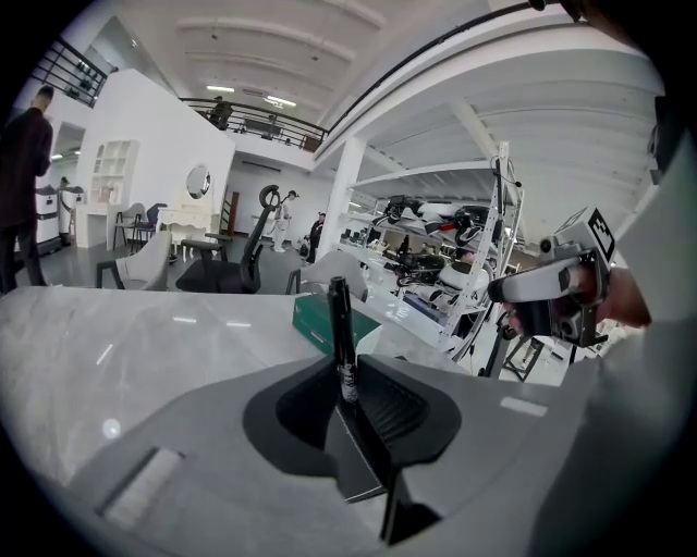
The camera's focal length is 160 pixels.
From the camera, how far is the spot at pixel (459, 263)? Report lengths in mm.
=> 1001 mm
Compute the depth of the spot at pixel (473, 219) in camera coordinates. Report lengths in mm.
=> 792 mm
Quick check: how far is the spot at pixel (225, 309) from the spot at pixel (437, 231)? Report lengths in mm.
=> 1057 mm
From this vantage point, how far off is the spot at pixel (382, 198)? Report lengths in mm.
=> 2489 mm
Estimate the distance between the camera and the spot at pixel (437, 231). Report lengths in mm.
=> 896 mm
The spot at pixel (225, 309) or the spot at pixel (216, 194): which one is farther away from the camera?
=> the spot at pixel (216, 194)
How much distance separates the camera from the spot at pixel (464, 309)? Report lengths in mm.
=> 788 mm
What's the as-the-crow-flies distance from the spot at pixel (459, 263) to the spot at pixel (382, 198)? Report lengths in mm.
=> 1902 mm
